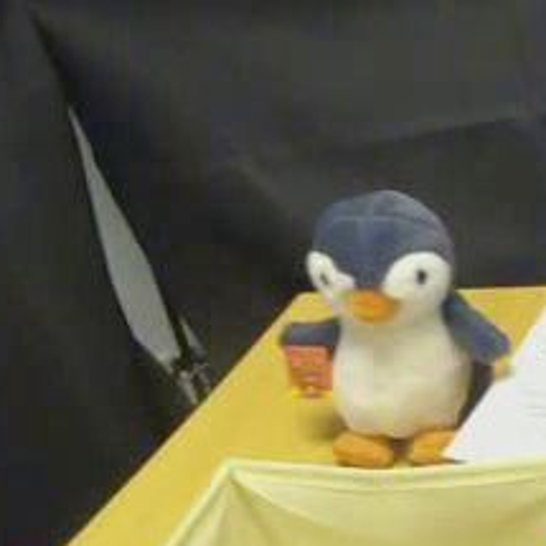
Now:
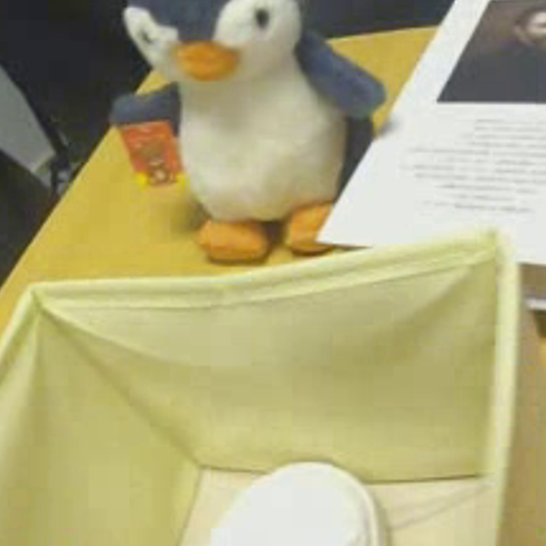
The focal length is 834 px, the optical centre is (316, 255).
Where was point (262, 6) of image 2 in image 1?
[423, 267]
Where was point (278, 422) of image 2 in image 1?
out of view
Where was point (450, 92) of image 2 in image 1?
out of view
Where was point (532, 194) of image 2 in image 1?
out of view
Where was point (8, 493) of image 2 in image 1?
out of view
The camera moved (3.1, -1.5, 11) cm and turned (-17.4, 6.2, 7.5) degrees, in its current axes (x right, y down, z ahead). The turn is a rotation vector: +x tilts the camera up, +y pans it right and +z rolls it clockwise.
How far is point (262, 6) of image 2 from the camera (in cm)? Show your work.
Same point in image 1: (423, 267)
Lens distortion: too large to triangulate
Estimated depth: about 43.6 cm
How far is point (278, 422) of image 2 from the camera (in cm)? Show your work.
Same point in image 1: out of view, so can't triangulate
Estimated depth: about 35.6 cm
